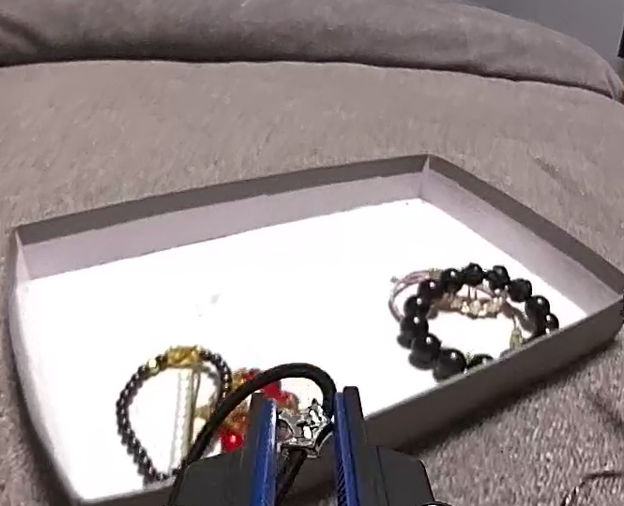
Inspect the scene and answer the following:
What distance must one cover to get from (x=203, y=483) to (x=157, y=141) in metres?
0.452

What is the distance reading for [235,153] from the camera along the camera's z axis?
48.9 centimetres

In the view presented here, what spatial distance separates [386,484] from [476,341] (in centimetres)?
20.9

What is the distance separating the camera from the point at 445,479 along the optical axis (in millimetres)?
208

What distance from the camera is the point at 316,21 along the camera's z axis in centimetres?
80.3

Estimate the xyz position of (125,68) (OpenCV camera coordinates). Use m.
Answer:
(-0.239, -0.238, 0.690)

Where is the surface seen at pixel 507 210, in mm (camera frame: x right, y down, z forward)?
(128, -28, 364)

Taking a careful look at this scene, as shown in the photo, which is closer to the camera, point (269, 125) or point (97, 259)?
point (97, 259)

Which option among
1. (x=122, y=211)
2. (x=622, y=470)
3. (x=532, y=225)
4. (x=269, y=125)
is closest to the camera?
(x=622, y=470)

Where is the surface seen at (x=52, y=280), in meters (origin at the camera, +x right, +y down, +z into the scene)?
(-0.144, 0.015, 0.297)

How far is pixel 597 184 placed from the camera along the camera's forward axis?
518 mm

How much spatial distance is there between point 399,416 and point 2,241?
10.60 inches

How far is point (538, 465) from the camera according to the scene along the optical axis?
8.38 inches

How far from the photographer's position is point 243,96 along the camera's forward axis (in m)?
0.635

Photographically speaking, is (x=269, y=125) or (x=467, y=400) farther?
(x=269, y=125)

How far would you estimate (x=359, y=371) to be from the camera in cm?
26.2

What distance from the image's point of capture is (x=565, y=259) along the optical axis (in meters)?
0.328

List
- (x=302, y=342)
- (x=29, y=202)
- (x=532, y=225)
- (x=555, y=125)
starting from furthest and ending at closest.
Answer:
1. (x=555, y=125)
2. (x=29, y=202)
3. (x=532, y=225)
4. (x=302, y=342)

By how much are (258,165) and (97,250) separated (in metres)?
0.191

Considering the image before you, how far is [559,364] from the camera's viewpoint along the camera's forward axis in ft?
0.863

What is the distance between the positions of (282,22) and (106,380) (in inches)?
26.51

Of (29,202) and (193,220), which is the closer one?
(193,220)

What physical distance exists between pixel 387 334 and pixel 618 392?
0.126 metres
